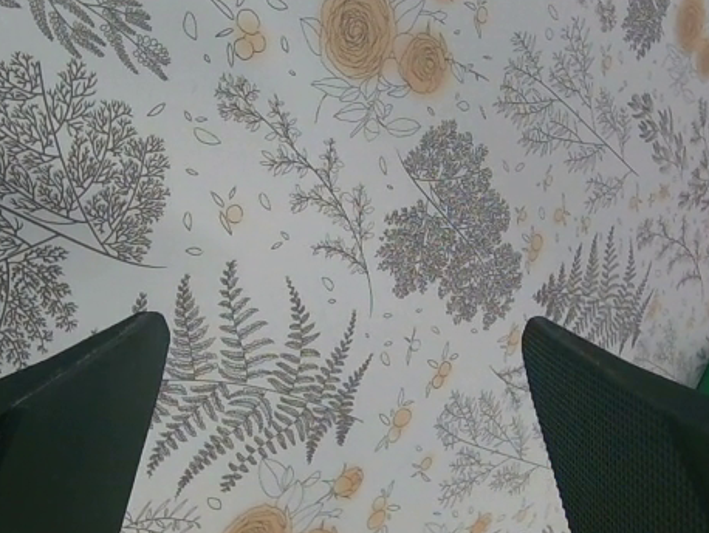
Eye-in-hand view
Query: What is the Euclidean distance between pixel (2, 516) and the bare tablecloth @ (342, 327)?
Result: Roughly 211 mm in a straight line.
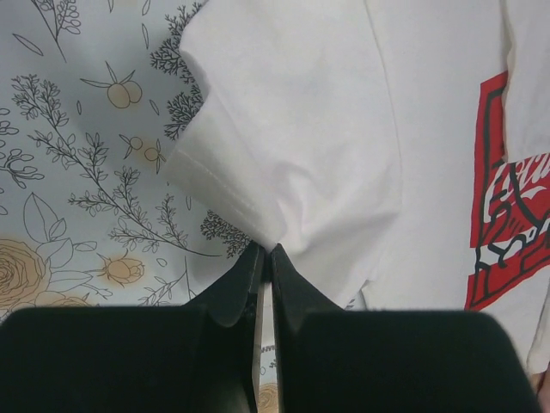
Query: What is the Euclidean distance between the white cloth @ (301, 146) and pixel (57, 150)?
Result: Roughly 125 mm in a straight line.
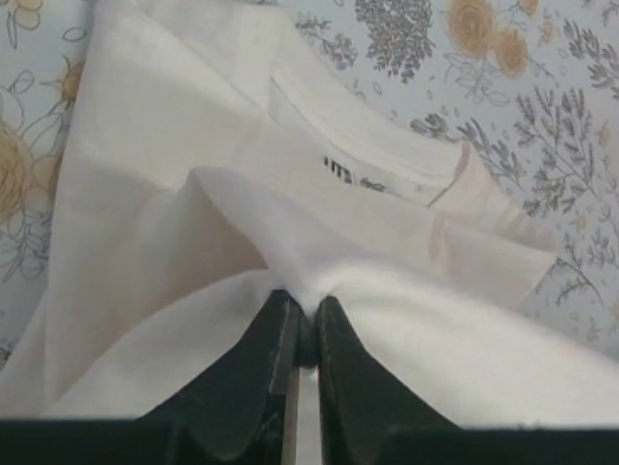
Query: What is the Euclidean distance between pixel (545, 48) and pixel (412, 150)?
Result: Roughly 140 mm in a straight line.
